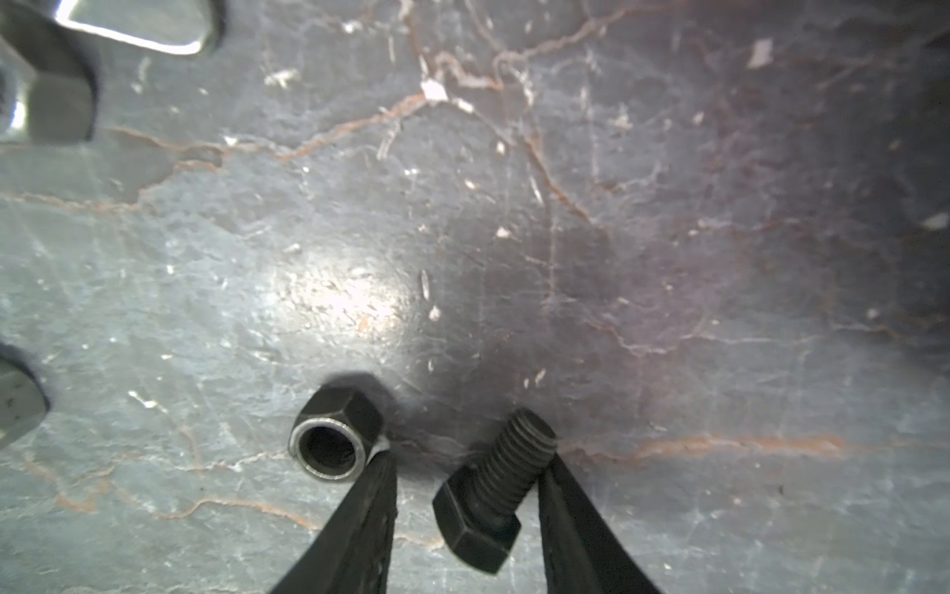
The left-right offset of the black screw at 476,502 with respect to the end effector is 3 millimetres to the right.
